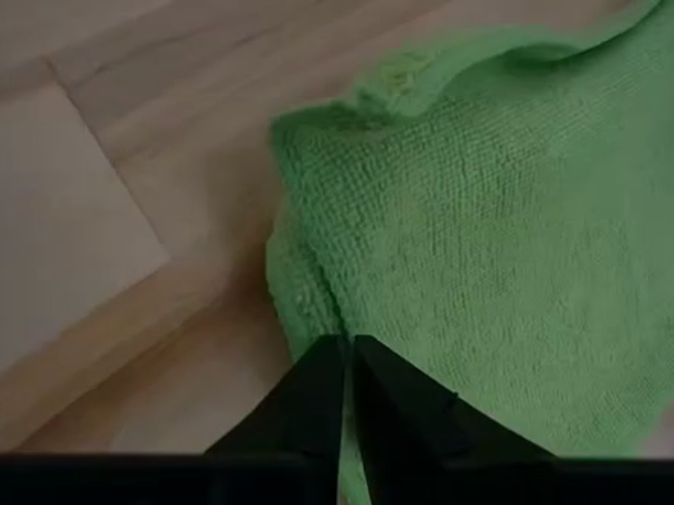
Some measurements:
Determine whether the gripper is lined up with the green towel seen at x=533, y=227 to a tolerance of 3 cm. True or false?

False

From the camera, how far is the green towel seen at x=533, y=227? No need to be exact. Tell me briefly.

It's 16 cm away.

